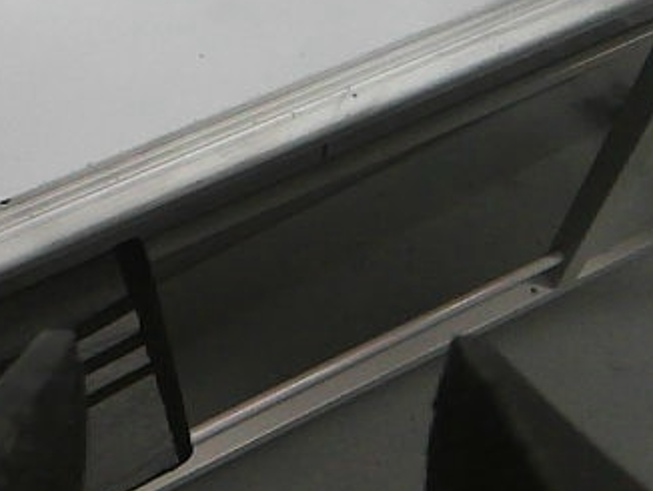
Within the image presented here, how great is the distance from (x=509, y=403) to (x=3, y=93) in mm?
208

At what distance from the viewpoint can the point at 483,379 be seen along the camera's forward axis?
10.4 centimetres

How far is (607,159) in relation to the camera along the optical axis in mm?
607

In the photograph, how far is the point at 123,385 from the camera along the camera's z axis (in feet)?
1.61

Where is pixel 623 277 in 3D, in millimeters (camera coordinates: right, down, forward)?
(359, 36, 1242)

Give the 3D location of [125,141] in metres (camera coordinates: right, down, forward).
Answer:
(-0.060, -0.031, 0.288)

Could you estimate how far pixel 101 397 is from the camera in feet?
1.61

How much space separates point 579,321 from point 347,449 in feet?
1.05

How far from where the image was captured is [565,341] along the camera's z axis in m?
1.20

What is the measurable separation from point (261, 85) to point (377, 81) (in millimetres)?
39

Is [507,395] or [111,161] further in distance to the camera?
[111,161]

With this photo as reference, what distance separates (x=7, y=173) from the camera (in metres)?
0.28

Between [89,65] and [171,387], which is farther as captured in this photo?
[171,387]

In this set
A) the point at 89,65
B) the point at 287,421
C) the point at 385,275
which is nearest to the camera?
the point at 89,65

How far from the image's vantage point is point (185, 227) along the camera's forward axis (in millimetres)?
416

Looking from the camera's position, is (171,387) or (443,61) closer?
(443,61)

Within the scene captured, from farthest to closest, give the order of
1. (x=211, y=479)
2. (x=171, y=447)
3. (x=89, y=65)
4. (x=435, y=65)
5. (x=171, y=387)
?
(x=211, y=479)
(x=171, y=447)
(x=171, y=387)
(x=435, y=65)
(x=89, y=65)

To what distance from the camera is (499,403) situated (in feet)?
0.33

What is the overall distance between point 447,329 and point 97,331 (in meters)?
0.35

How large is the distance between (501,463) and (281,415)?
24.00 inches

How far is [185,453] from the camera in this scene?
0.64 metres

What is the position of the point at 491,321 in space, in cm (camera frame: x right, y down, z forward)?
(12.0, 5.4, 74.3)

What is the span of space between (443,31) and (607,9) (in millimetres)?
60
